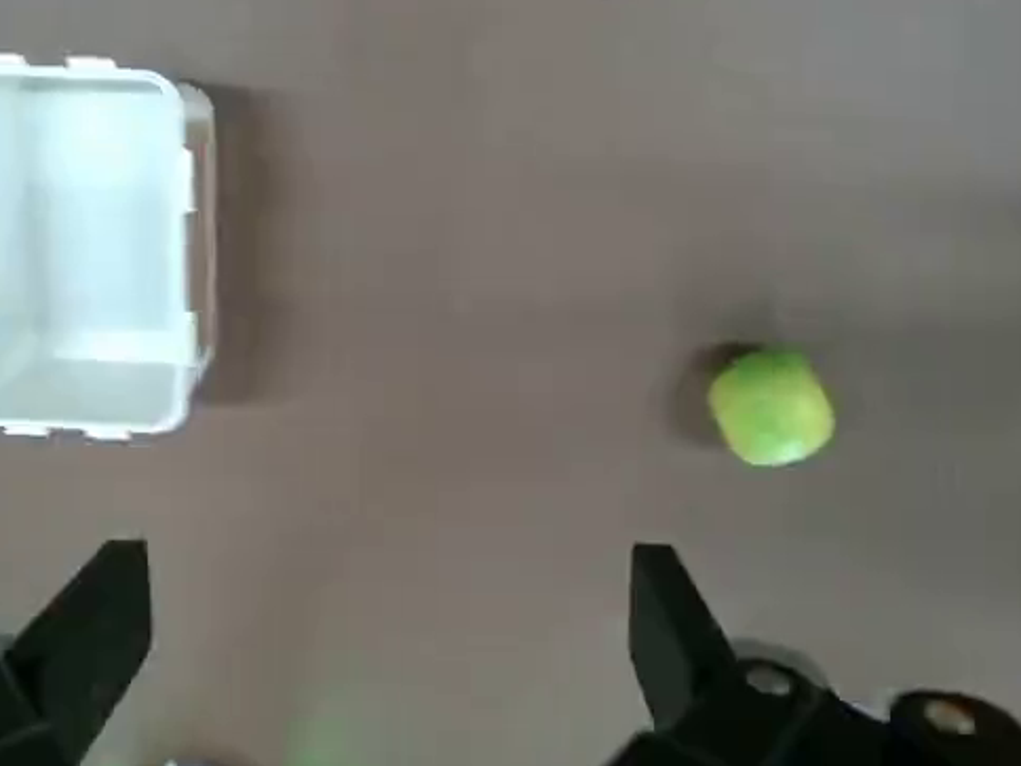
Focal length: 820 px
If the image centre were the origin and the x-axis pointed left, would the green apple's x value be negative or positive?
Answer:
negative
Which side edge, right or left, would the white plastic box seen at column 58, row 178 leave the frame through if it took the shortest horizontal path out?
Answer:
left
